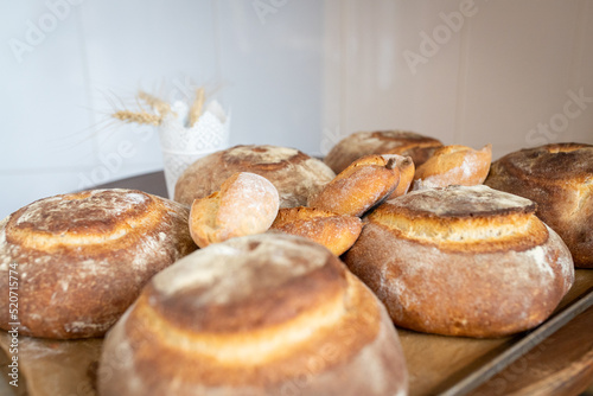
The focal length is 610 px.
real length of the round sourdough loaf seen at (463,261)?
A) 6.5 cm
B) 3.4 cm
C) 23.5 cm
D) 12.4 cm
C
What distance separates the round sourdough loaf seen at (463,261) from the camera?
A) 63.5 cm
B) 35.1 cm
A
